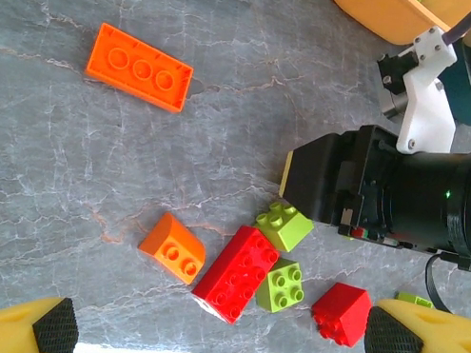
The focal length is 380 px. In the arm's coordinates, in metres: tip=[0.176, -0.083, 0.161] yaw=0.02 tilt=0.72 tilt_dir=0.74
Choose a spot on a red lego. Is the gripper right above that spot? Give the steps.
Red lego: at (230, 284)
Spot straight below the gripper: (80, 237)
Offset right in the image ≈ 0.094 m
Offset up in the image ≈ -0.039 m
Image right, in the arm's axes = (cos(yaw), sin(yaw)) = (cos(0.02), sin(0.02)) = (1.000, 0.020)
Image up, in the arm's axes = (-sin(yaw), cos(yaw)) = (-0.020, 1.000)
Move = offset right × image right + offset up × image up = 0.094 × (1.000, 0.020) + (-0.039) × (-0.020, 1.000) = (0.095, -0.037) m
New position = tip + move = (0.176, -0.083) + (0.095, -0.037) = (0.271, -0.120) m
Distance to move = √(0.095² + (-0.037)²) = 0.102 m
Lined up (within 0.02 m)? 0.102 ≥ 0.02, so no
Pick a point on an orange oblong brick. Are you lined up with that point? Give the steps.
Orange oblong brick: at (122, 62)
Spot straight below the gripper: (80, 237)
Offset right in the image ≈ 0.025 m
Offset up in the image ≈ 0.108 m
Image right, in the arm's axes = (cos(yaw), sin(yaw)) = (cos(0.02), sin(0.02)) = (1.000, 0.020)
Image up, in the arm's axes = (-sin(yaw), cos(yaw)) = (-0.020, 1.000)
Move = offset right × image right + offset up × image up = 0.025 × (1.000, 0.020) + 0.108 × (-0.020, 1.000) = (0.023, 0.108) m
New position = tip + move = (0.176, -0.083) + (0.023, 0.108) = (0.199, 0.025) m
Distance to move = √(0.023² + 0.108²) = 0.110 m
Lined up (within 0.02 m)? 0.110 ≥ 0.02, so no
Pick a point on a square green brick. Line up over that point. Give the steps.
Square green brick: at (281, 290)
Spot straight below the gripper: (80, 237)
Offset right in the image ≈ 0.141 m
Offset up in the image ≈ -0.053 m
Image right, in the arm's axes = (cos(yaw), sin(yaw)) = (cos(0.02), sin(0.02)) = (1.000, 0.020)
Image up, in the arm's axes = (-sin(yaw), cos(yaw)) = (-0.020, 1.000)
Move = offset right × image right + offset up × image up = 0.141 × (1.000, 0.020) + (-0.053) × (-0.020, 1.000) = (0.142, -0.050) m
New position = tip + move = (0.176, -0.083) + (0.142, -0.050) = (0.318, -0.133) m
Distance to move = √(0.142² + (-0.050)²) = 0.151 m
Lined up before the move (within 0.02 m)? 0.151 ≥ 0.02, so no
